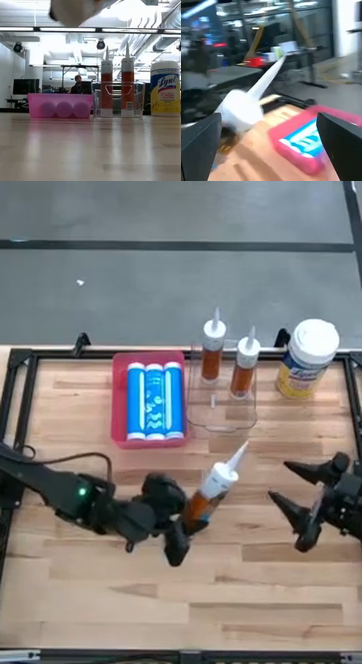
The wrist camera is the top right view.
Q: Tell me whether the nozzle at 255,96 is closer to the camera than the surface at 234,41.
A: Yes.
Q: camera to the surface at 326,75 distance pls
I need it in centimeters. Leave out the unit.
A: 404.5
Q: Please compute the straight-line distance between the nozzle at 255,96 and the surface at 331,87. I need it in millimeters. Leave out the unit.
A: 3340
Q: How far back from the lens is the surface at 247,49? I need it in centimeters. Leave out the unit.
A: 393.5
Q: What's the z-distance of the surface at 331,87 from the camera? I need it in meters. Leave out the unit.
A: 3.318
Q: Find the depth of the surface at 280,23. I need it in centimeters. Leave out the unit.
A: 417.9
